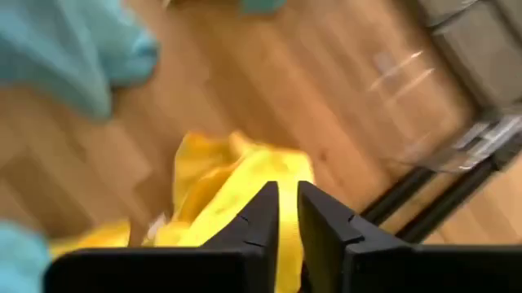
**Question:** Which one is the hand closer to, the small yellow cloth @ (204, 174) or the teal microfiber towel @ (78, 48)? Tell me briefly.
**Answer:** The small yellow cloth is the nearer one.

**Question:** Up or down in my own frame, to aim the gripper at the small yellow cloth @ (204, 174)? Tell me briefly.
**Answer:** Move down.

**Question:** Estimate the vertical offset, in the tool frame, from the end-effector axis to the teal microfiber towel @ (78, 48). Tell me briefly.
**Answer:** The gripper should go 5.6 cm up.

